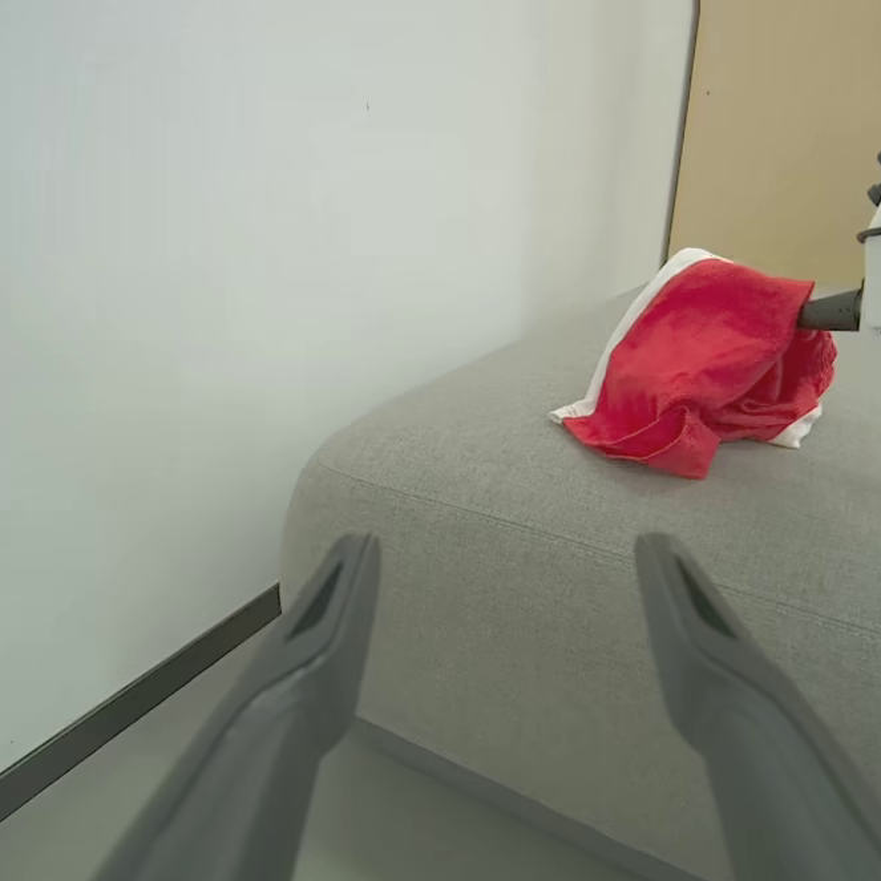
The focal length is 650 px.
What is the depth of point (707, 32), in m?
1.55
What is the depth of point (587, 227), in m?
1.45
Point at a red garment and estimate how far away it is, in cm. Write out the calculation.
Pixel: (718, 376)
Edge pixels: (648, 464), (788, 280)
Size in the image = sqrt((788 - 648)^2 + (464 - 280)^2) = 231 px
Physical size ≈ 14.1 cm
Depth = focal length * physical size / size in the image = 650 * 14.1 / 231 = 39.7 cm
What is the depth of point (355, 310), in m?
0.84
